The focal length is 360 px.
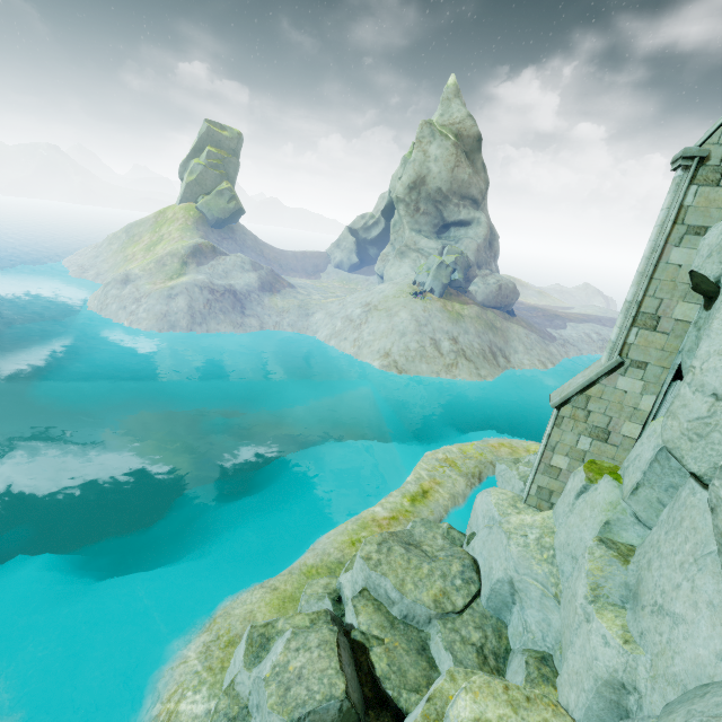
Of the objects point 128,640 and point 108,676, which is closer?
point 108,676

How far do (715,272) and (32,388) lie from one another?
1719 inches

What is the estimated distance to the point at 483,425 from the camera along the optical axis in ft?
115

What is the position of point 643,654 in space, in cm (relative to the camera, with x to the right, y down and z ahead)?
(411, 428, 525)

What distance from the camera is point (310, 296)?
52344 millimetres

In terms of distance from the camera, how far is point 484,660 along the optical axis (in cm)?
822

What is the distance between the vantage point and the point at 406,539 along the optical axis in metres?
11.0

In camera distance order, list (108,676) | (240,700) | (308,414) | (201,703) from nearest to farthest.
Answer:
(240,700) < (201,703) < (108,676) < (308,414)

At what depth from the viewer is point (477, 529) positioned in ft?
40.5

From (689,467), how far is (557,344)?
50.9 m

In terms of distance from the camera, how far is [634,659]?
208 inches

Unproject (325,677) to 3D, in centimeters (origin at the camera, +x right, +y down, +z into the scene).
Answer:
(-69, 618, 705)

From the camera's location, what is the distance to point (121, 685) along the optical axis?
35.0ft

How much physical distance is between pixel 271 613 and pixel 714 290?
599 inches

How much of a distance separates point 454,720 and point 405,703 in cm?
336

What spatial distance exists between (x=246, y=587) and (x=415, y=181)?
4991 centimetres

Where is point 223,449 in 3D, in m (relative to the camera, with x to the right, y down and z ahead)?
(-10.73, 6.93, 28.27)

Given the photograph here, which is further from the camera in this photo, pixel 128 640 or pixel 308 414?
pixel 308 414

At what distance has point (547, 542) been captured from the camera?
29.6 ft

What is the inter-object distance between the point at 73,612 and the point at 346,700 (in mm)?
11302

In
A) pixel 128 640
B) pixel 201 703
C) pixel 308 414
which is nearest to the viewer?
pixel 201 703

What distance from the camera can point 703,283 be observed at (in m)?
7.28
